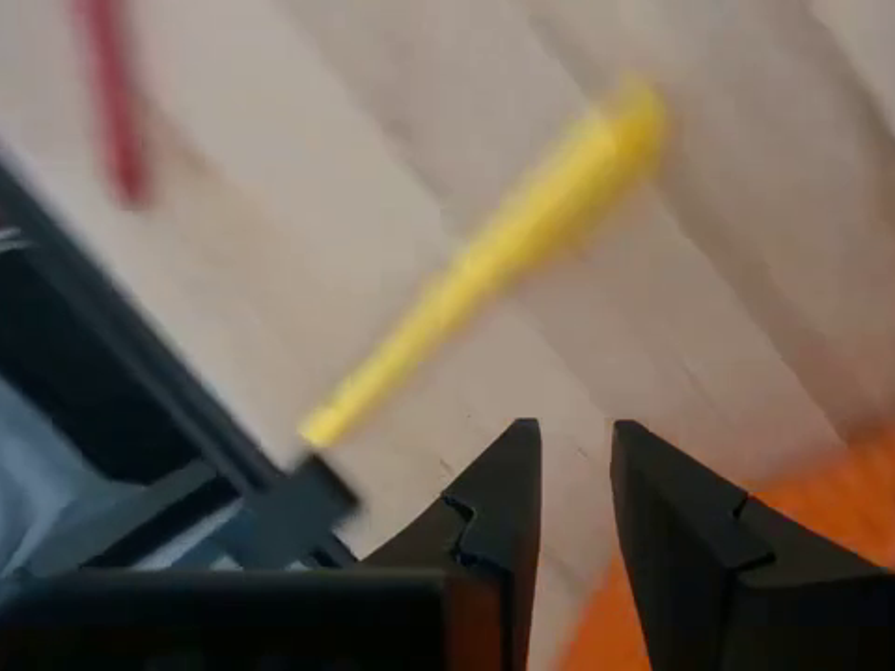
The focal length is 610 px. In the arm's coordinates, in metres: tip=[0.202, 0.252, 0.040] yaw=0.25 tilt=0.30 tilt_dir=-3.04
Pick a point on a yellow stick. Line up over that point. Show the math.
Yellow stick: pixel (552, 211)
Spot straight below the gripper: (625, 355)
Gap right in the picture ≈ -0.019 m
Gap up in the picture ≈ 0.036 m
Picture right, in the arm's axes = (cos(yaw), sin(yaw)) = (cos(0.25), sin(0.25)) = (0.969, 0.247)
Picture up, in the arm's axes = (-sin(yaw), cos(yaw)) = (-0.247, 0.969)
Move = gap right · picture right + gap up · picture up = -0.019 · (0.969, 0.247) + 0.036 · (-0.247, 0.969) = (-0.027, 0.030) m
Target = tip + move = (0.202, 0.252) + (-0.027, 0.030) = (0.175, 0.282) m
Distance to move = √((-0.027)² + 0.030²) = 0.040 m
Already lined up (within 0.02 m)? 0.040 ≥ 0.02, so no
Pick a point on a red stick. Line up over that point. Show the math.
Red stick: pixel (101, 49)
Spot straight below the gripper: (625, 355)
Gap right in the picture ≈ -0.148 m
Gap up in the picture ≈ 0.076 m
Picture right, in the arm's axes = (cos(yaw), sin(yaw)) = (cos(0.25), sin(0.25)) = (0.969, 0.247)
Picture up, in the arm's axes = (-sin(yaw), cos(yaw)) = (-0.247, 0.969)
Move = gap right · picture right + gap up · picture up = -0.148 · (0.969, 0.247) + 0.076 · (-0.247, 0.969) = (-0.162, 0.037) m
Target = tip + move = (0.202, 0.252) + (-0.162, 0.037) = (0.040, 0.289) m
Distance to move = √((-0.162)² + 0.037²) = 0.166 m
Already lined up (within 0.02 m)? 0.166 ≥ 0.02, so no
